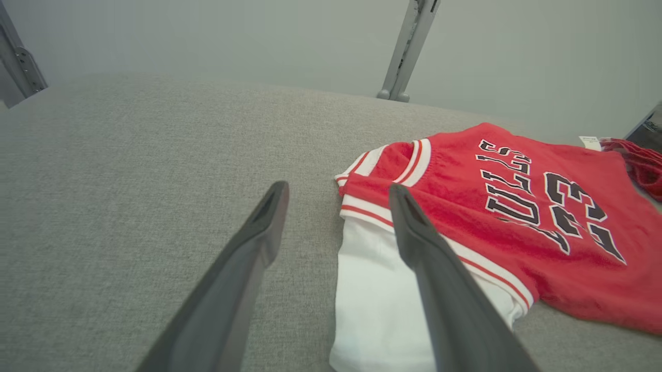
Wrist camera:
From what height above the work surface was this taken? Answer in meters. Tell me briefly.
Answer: It's 0.163m up.
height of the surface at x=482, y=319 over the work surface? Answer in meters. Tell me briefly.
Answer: Its height is 0.108m.
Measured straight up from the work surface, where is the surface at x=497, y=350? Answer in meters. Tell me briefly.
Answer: It's 0.109m up.
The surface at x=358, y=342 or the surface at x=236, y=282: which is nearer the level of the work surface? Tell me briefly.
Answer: It's the surface at x=358, y=342.
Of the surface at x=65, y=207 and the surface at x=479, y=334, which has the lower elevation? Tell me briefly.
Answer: The surface at x=65, y=207 is lower.
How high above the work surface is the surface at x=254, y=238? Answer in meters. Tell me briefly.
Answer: Its height is 0.094m.
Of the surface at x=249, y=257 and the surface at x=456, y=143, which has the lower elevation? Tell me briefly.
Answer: It's the surface at x=456, y=143.
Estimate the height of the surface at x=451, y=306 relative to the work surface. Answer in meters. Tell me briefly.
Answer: Its height is 0.105m.
